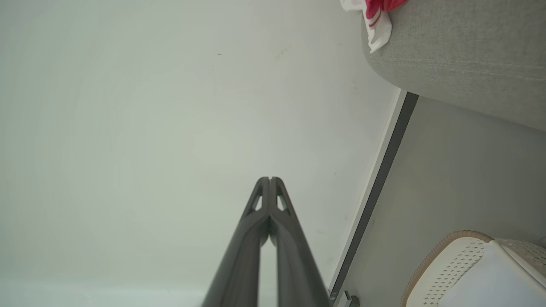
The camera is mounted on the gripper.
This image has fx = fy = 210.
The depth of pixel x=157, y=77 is 22.3 in.
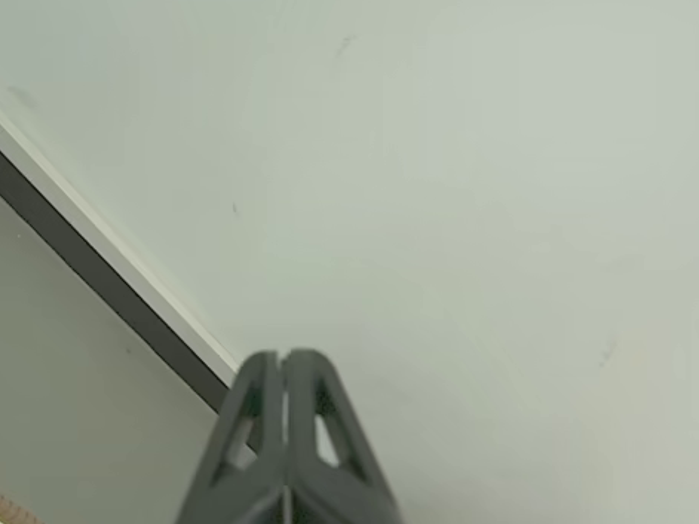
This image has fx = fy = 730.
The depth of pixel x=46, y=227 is 29.3 in.
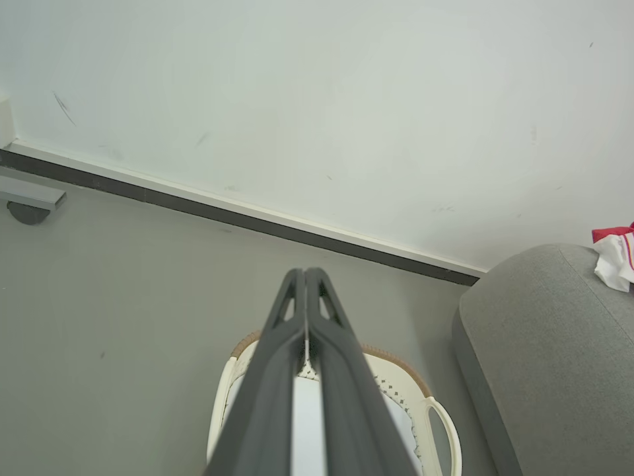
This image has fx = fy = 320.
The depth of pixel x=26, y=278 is 19.9 in.
